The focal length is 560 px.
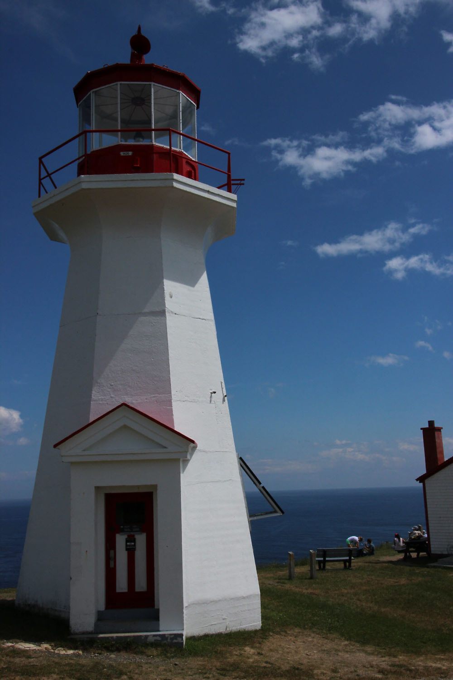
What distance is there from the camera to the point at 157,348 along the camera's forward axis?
9.93 m

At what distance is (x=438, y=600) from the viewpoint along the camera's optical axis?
12.0 m

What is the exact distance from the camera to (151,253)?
10359 millimetres

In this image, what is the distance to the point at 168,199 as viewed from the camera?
403 inches

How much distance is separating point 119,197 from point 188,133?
2476mm

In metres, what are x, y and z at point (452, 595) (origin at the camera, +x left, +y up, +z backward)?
(-5.08, -5.75, -12.55)

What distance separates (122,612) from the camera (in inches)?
343

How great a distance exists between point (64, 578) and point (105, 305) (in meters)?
4.70

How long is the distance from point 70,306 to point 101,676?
6.36 m

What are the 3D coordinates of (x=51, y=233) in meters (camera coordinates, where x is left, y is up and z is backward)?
(3.69, 2.26, -11.82)

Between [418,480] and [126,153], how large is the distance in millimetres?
15021

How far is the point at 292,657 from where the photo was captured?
8.13 m

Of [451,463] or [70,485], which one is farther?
[451,463]

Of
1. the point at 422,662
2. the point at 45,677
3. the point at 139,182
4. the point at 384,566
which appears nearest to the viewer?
the point at 45,677

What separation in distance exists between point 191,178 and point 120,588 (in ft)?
24.3

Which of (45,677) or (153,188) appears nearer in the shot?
(45,677)

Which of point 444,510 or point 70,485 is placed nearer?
point 70,485

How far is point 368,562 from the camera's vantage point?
1848 cm

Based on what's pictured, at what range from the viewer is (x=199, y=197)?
10.4m

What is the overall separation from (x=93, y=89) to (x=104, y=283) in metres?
3.80

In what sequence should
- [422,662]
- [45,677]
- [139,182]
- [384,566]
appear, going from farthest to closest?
[384,566] → [139,182] → [422,662] → [45,677]

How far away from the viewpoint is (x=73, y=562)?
8.53 m

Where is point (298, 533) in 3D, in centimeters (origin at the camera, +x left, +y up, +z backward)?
(-888, -2396, -6912)
